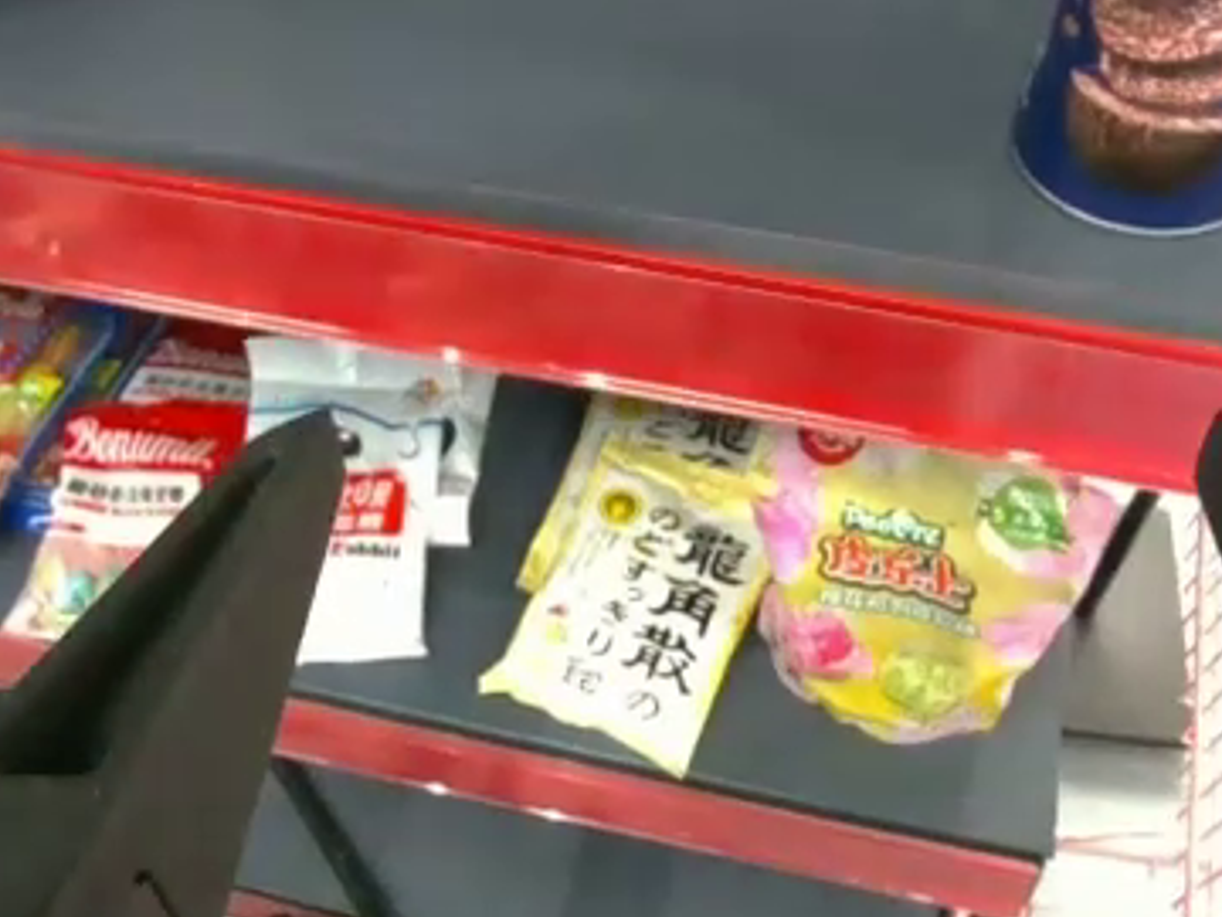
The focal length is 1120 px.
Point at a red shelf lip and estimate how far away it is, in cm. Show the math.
Position in the image: (792, 348)
Edge pixels: (520, 371), (542, 237)
Span in the image = √((542 - 520)² + (371 - 237)²) = 136 px
Physical span ≈ 3.8 cm
Distance = focal length × physical span / span in the image = 1120 × 3.8 / 136 = 31.3 cm
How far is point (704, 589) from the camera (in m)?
0.672
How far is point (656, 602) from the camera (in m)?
0.666
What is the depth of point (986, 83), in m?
0.320
